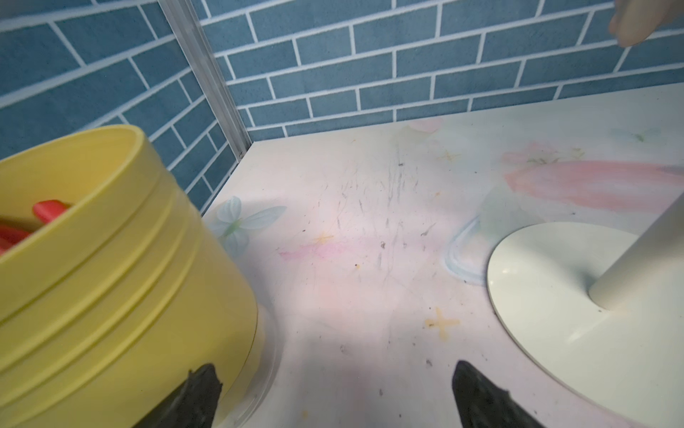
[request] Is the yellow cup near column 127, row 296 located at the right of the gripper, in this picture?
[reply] no
